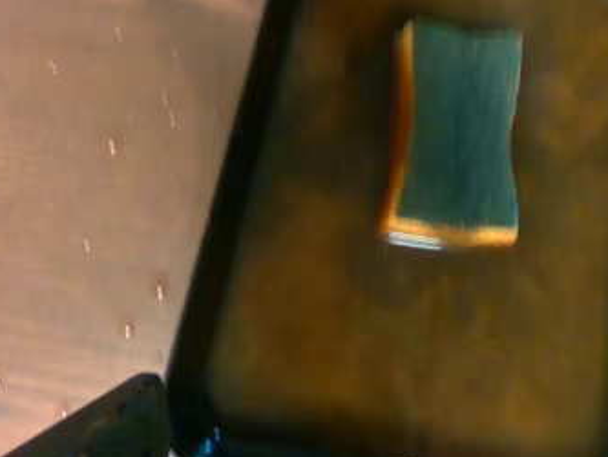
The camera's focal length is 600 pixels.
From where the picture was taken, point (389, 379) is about 0.248 metres away.
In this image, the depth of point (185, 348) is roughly 0.227 metres.
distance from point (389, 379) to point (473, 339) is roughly 0.040 metres
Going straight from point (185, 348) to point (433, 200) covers 0.108 metres.
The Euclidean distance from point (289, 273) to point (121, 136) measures 0.094 metres.
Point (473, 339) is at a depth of 0.250 metres.
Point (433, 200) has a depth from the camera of 0.231 metres.
